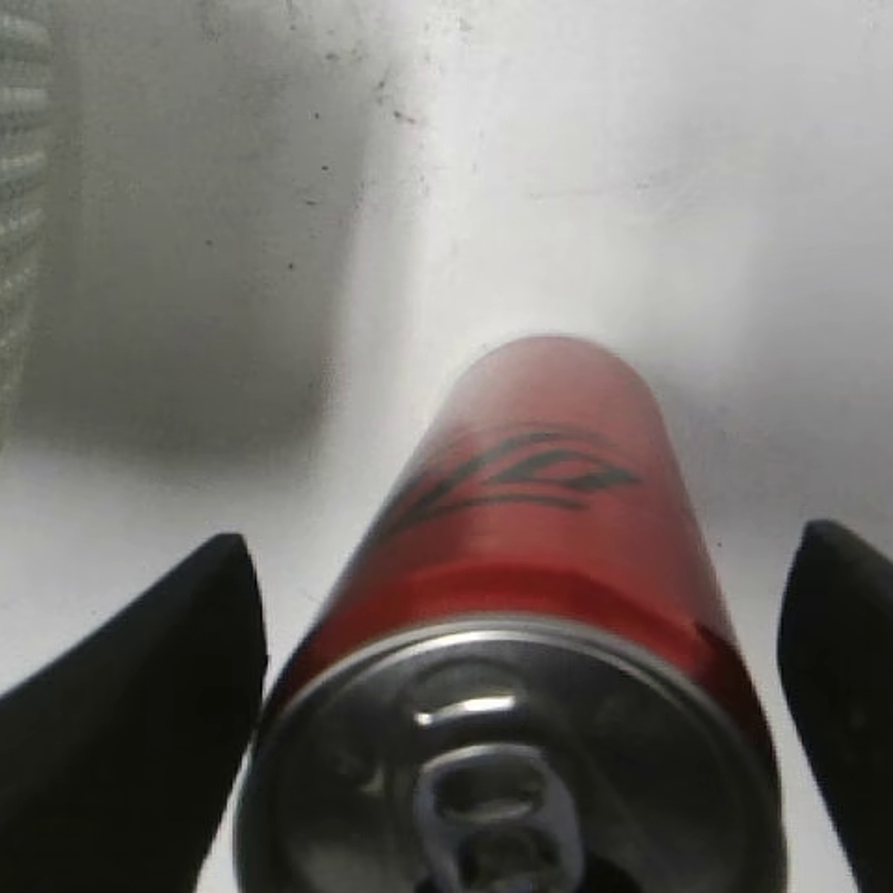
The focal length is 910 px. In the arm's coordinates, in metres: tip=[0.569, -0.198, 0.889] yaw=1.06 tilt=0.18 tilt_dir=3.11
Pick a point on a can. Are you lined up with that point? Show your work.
Can: at (531, 484)
Where the gripper would land: (525, 604)
Error right in the picture ≈ 0.001 m
Error up in the picture ≈ 0.017 m
Picture right, in the arm's axes = (cos(yaw), sin(yaw)) = (cos(1.06), sin(1.06)) = (0.489, 0.872)
Picture up, in the arm's axes = (-sin(yaw), cos(yaw)) = (-0.872, 0.489)
Move = error right × picture right + error up × picture up = 0.001 × (0.489, 0.872) + 0.017 × (-0.872, 0.489) = (-0.014, 0.009) m
Target = tip + move = (0.569, -0.198) + (-0.014, 0.009) = (0.555, -0.189) m
Length of the move = √((-0.014)² + 0.009²) = 0.017 m
Lined up (within 0.02 m)? 0.017 < 0.02, so yes
